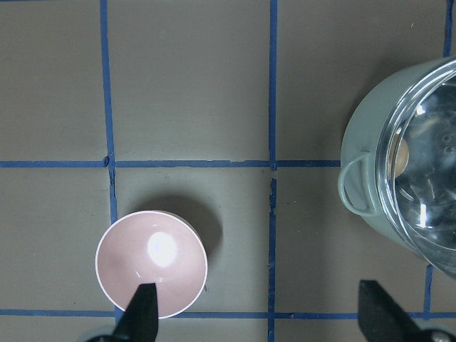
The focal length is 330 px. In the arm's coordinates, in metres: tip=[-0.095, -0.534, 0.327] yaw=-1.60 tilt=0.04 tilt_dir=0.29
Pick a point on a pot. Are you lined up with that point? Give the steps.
Pot: at (387, 192)
Spot straight below the gripper: (243, 194)
Gap right in the image ≈ 0.152 m
Gap up in the image ≈ 0.019 m
Image right, in the arm's axes = (cos(yaw), sin(yaw)) = (cos(-1.60), sin(-1.60)) = (-0.029, -1.000)
Image up, in the arm's axes = (-sin(yaw), cos(yaw)) = (1.000, -0.029)
Move = gap right × image right + gap up × image up = 0.152 × (-0.029, -1.000) + 0.019 × (1.000, -0.029) = (0.015, -0.153) m
Goal = tip + move = (-0.095, -0.534) + (0.015, -0.153) = (-0.080, -0.687) m
Length of the move = √(0.015² + (-0.153)²) = 0.154 m
Lined up (within 0.02 m)? 0.154 ≥ 0.02, so no
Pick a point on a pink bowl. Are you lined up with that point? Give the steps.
Pink bowl: at (155, 247)
Spot straight below the gripper: (243, 194)
Gap right in the image ≈ -0.133 m
Gap up in the image ≈ -0.079 m
Image right, in the arm's axes = (cos(yaw), sin(yaw)) = (cos(-1.60), sin(-1.60)) = (-0.029, -1.000)
Image up, in the arm's axes = (-sin(yaw), cos(yaw)) = (1.000, -0.029)
Move = gap right × image right + gap up × image up = -0.133 × (-0.029, -1.000) + (-0.079) × (1.000, -0.029) = (-0.075, 0.135) m
Goal = tip + move = (-0.095, -0.534) + (-0.075, 0.135) = (-0.170, -0.399) m
Length of the move = √((-0.075)² + 0.135²) = 0.154 m
Lined up (within 0.02 m)? 0.154 ≥ 0.02, so no
